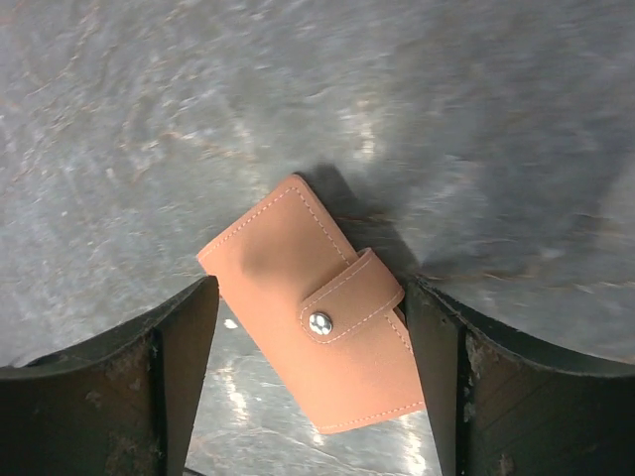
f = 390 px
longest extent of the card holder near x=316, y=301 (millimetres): 102
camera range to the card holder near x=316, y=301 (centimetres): 14.8
